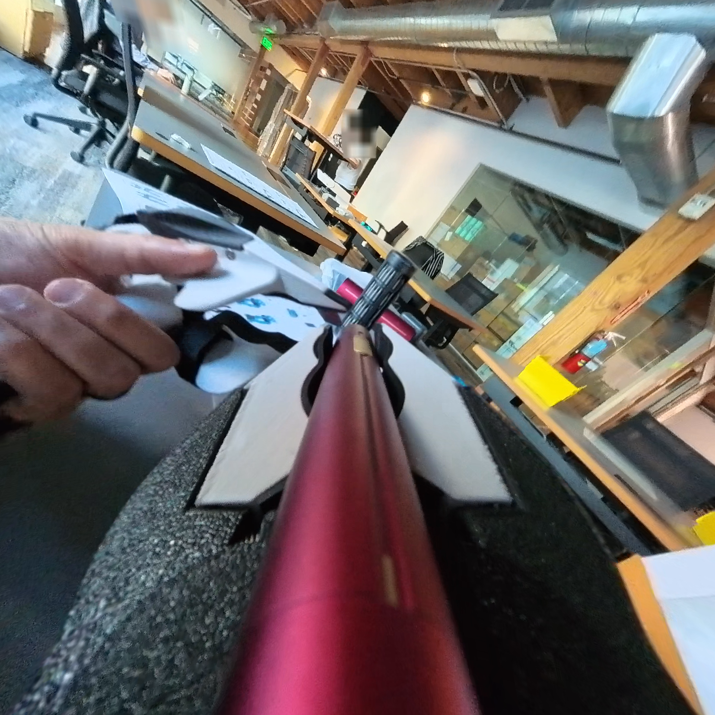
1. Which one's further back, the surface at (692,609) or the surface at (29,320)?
The surface at (692,609).
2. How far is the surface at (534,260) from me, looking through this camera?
Approx. 4179 millimetres.
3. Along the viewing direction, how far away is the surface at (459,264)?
Approx. 4973 millimetres.
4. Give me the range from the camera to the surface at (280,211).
Approx. 1074 millimetres.
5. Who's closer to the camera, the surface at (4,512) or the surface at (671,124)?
The surface at (4,512).
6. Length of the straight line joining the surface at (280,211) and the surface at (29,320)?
Approx. 1088 millimetres.
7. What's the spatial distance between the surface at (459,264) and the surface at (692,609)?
Approx. 5188 millimetres.
